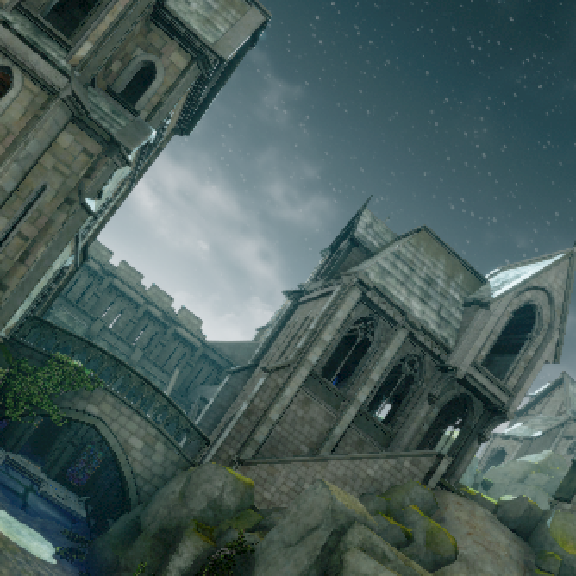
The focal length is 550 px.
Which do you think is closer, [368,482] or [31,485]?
[368,482]

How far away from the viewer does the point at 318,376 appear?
2794 cm

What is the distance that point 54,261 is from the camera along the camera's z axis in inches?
701

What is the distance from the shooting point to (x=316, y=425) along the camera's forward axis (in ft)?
89.6

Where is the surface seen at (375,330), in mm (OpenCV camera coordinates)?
(4382, 2488, 29901)

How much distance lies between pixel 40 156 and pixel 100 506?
20.5 m

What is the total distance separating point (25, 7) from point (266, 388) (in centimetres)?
1780

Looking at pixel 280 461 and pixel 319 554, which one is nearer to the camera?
pixel 319 554

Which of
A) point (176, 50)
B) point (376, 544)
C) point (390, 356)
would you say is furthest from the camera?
point (390, 356)

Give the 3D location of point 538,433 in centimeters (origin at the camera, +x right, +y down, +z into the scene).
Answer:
(2625, 1611, 6149)

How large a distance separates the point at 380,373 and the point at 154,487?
1308 cm

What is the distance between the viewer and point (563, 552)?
2374 cm

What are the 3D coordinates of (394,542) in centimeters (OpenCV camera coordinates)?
(430, 1045, 2189)

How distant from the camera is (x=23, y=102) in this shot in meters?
18.2

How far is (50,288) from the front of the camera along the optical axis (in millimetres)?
22581

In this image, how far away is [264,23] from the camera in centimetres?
2651

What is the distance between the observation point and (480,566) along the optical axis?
70.2 ft

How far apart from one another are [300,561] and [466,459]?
16571 millimetres

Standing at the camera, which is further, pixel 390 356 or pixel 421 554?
pixel 390 356

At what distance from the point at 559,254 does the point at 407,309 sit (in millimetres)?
9606

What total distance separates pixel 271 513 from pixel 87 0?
2436 centimetres

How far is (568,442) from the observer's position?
2408 inches

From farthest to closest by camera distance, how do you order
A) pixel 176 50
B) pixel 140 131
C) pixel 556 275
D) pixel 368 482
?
pixel 556 275 > pixel 368 482 > pixel 176 50 > pixel 140 131
